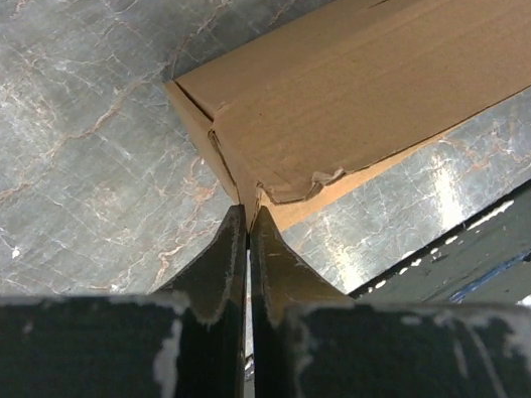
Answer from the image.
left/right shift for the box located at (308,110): Right 2.0 centimetres.
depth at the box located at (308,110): 14.7 centimetres.
